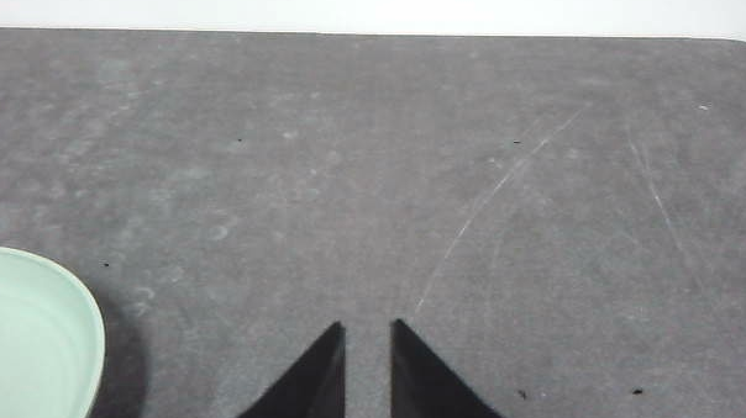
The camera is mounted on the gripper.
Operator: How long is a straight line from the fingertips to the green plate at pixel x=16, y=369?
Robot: About 21.0 cm.
